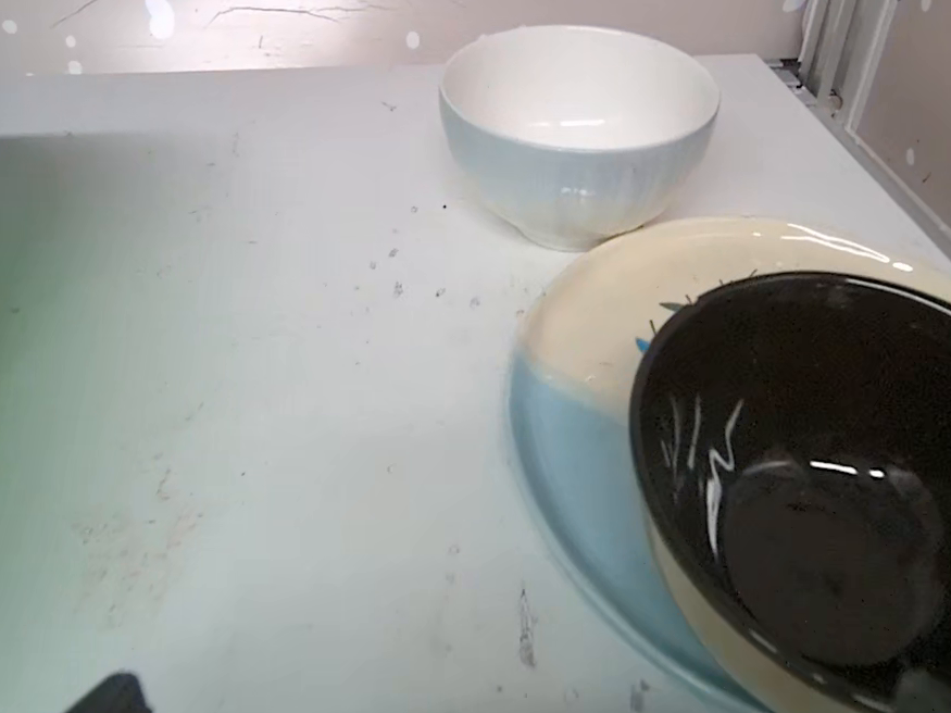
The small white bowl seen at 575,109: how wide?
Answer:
About 0.104 meters
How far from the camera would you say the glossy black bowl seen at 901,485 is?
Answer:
About 0.205 meters
